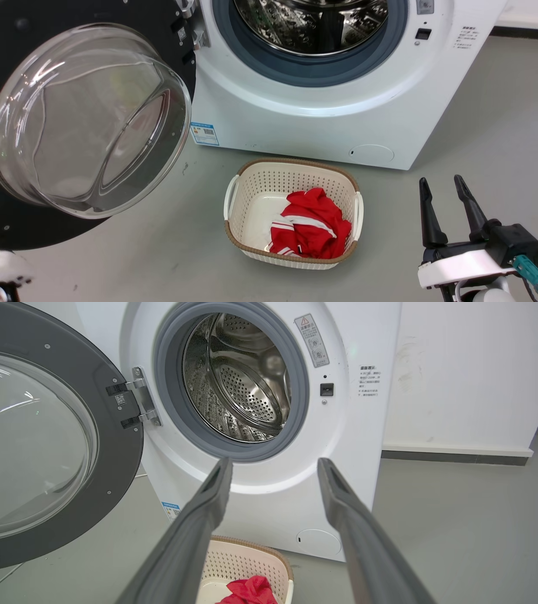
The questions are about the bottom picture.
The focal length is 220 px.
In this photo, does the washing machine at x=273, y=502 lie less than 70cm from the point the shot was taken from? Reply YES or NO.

YES.

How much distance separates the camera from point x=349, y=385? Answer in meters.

Roughly 0.343m.

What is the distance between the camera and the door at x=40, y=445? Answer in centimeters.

The camera is 37.1cm from the door at x=40, y=445.

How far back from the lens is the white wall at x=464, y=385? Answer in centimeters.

Roughly 77.3cm from the viewpoint.

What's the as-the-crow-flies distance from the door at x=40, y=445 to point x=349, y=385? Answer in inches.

Close to 21.5in.

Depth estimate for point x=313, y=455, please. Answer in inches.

Somewhere near 17.6in.

